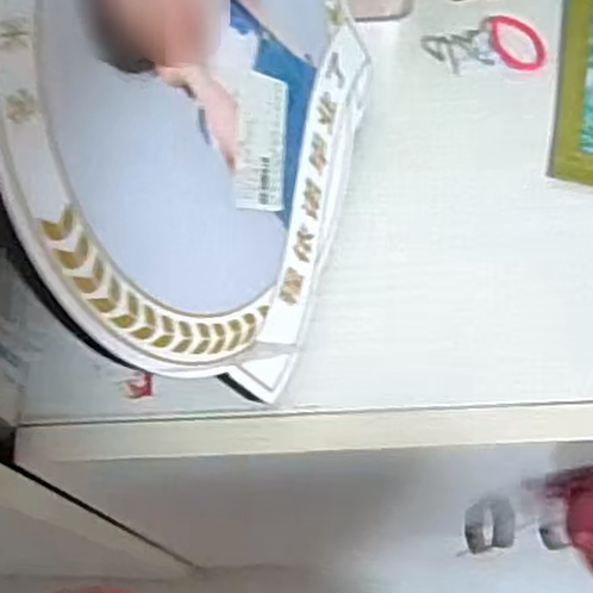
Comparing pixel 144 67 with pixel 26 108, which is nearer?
pixel 26 108

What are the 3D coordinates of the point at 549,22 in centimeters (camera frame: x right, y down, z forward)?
(14.5, -15.8, 49.0)

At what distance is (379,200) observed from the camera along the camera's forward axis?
0.453m

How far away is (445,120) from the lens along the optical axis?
18.62 inches

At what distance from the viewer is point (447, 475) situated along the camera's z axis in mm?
1172

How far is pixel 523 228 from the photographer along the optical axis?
0.455 m

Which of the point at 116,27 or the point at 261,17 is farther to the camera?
the point at 261,17

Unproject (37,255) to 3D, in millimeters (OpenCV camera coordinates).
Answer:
(-83, -13, 267)

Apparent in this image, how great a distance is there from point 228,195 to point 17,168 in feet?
0.376

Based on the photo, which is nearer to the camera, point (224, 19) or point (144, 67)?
point (144, 67)

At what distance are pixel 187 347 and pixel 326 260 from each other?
11.8 cm

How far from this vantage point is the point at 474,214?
45.6cm

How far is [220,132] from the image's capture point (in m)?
0.350

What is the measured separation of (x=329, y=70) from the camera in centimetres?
42.6

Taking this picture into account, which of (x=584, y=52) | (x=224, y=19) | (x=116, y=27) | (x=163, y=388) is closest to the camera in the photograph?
(x=116, y=27)

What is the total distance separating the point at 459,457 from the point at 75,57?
3.232 ft

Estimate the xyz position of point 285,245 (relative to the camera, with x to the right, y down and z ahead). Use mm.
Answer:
(-6, -24, 400)

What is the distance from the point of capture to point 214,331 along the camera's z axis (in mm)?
355

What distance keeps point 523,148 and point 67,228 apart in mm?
282

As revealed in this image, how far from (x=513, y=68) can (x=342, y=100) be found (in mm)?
111

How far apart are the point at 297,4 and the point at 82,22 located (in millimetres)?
144

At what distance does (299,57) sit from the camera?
1.312ft

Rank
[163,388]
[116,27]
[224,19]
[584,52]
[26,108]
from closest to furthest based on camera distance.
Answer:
[26,108]
[116,27]
[224,19]
[163,388]
[584,52]
